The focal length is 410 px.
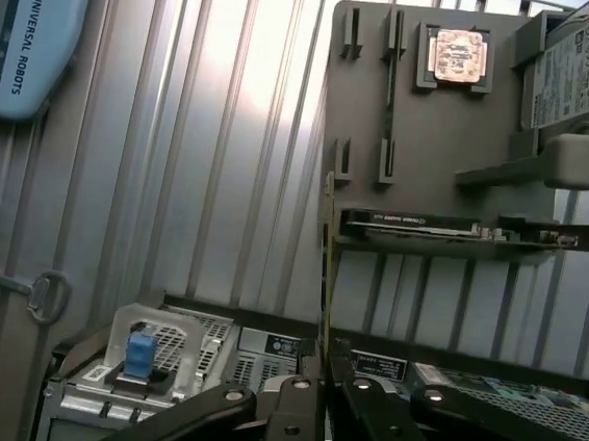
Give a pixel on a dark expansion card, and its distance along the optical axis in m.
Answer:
[435,226], 0.279 m

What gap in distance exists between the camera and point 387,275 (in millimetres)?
363

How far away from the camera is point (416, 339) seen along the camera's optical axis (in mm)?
362

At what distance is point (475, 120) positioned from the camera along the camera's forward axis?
0.350 metres

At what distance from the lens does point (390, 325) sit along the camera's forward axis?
0.362 meters

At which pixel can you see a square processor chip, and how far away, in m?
(458, 55), 0.336 m

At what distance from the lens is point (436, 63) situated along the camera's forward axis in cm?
33.7

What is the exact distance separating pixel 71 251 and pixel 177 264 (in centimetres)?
9.3

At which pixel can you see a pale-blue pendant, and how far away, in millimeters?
[20, 24], 313 millimeters

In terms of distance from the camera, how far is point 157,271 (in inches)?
14.14

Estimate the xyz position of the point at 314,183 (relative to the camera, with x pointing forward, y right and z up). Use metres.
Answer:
(0.360, 0.018, 0.032)

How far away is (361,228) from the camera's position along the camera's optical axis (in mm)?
291

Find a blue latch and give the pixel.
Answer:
(139, 353)

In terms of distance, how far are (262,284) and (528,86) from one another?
0.280 m

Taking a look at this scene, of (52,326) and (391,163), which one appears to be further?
(52,326)

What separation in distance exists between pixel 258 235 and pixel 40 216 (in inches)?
7.52

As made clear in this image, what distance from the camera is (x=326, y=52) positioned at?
359 mm

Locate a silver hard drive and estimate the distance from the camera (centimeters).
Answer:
(582, 59), 27.2 centimeters

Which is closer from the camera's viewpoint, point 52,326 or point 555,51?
point 555,51

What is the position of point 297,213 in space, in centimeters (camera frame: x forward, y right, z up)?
(36.1, 0.2, 0.6)

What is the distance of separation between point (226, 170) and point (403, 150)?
0.154m

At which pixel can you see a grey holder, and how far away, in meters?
(435, 137), 0.350 meters
